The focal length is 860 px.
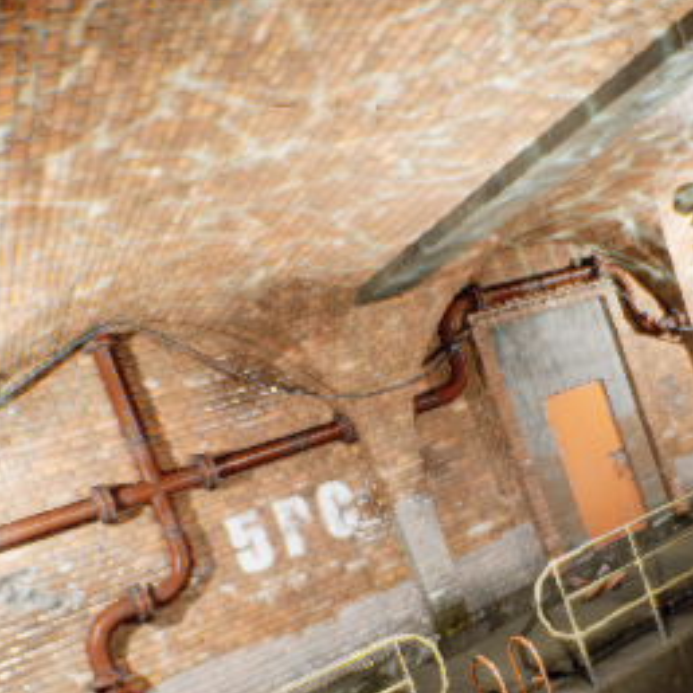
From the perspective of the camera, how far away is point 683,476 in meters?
11.4

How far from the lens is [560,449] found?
1067 centimetres

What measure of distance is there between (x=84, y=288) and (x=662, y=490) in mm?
7685

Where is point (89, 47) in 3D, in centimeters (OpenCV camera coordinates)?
(-100, -119, 406)

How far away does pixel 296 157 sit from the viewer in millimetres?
5871

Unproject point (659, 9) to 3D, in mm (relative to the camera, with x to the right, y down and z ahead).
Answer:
(1671, -1740, 4601)

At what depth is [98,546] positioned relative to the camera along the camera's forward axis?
857cm

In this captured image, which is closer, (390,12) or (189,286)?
(390,12)

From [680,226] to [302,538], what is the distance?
248 inches

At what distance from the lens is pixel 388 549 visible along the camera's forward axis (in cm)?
956

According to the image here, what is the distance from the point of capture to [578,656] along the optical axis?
27.6 feet

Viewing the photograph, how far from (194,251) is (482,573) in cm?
513

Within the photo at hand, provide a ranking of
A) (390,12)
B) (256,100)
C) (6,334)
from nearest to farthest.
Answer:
(390,12)
(256,100)
(6,334)

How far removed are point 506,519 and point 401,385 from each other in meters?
2.20

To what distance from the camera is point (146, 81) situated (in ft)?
14.8

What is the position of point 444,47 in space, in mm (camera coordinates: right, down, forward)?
(568, -1541, 4818)

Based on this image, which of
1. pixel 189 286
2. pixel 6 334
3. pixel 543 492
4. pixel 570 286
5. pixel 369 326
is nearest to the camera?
pixel 6 334

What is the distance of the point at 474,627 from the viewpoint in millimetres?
9362

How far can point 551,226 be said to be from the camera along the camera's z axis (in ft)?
35.0

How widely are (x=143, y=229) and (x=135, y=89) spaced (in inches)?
77.8

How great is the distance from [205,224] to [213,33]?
98.6 inches

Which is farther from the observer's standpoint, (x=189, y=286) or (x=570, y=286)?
(x=570, y=286)
